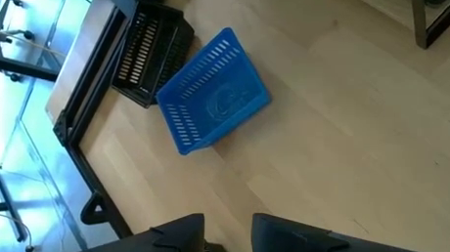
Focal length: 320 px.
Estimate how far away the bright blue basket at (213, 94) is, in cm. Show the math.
Real size ≈ 11.8 cm
Edges: (186, 64), (232, 128)
Size in the image = √((232 - 186)² + (128 - 64)²) = 79 px
Depth = focal length · real size / size in the image = 320 · 11.8 / 79 = 47.8 cm
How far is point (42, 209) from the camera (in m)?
2.766
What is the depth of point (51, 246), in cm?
264.0
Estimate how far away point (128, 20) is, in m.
0.626
